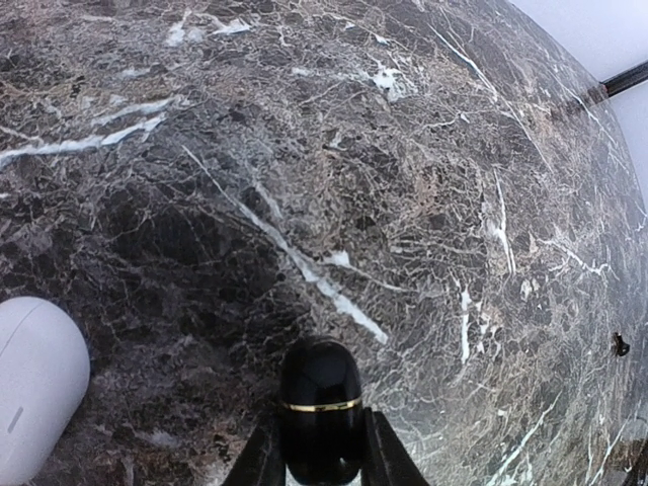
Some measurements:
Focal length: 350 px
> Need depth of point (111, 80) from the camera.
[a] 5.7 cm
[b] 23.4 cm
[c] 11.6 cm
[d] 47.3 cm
c
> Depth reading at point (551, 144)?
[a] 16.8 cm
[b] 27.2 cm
b
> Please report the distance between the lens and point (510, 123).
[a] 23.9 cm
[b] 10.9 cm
a
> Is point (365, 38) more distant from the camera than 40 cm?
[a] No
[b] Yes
a
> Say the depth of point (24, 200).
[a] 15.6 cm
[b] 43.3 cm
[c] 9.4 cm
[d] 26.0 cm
c
